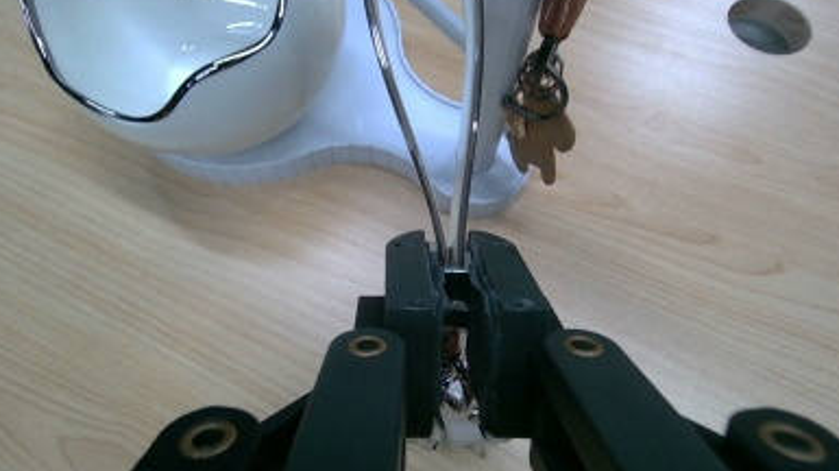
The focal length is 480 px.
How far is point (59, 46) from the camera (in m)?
0.204
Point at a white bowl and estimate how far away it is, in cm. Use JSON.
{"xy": [238, 53], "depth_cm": 17.1}
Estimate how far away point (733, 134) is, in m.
0.263
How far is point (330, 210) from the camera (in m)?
0.246
